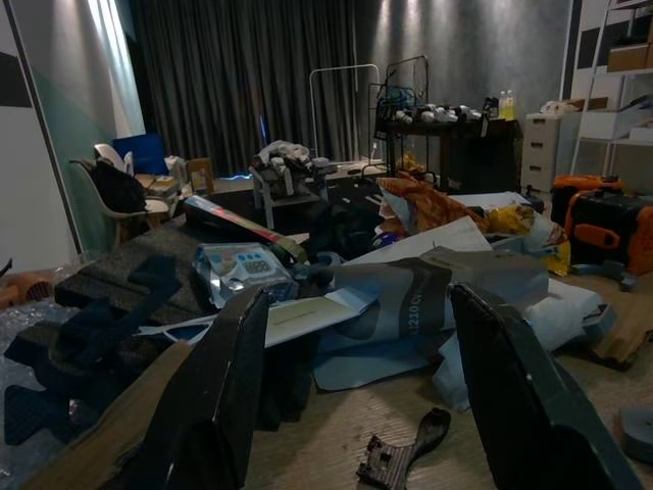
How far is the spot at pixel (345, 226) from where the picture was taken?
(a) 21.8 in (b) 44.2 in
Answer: (a)
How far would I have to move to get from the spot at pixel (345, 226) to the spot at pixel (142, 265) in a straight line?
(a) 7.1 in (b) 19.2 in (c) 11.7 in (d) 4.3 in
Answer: (c)
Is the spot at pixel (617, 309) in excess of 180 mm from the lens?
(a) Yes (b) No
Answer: (a)
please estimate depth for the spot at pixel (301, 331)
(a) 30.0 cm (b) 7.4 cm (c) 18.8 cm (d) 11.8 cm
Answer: (a)
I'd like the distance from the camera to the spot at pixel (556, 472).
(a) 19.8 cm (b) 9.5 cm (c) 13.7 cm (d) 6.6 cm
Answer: (d)
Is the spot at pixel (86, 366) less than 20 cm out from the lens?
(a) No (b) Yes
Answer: (a)
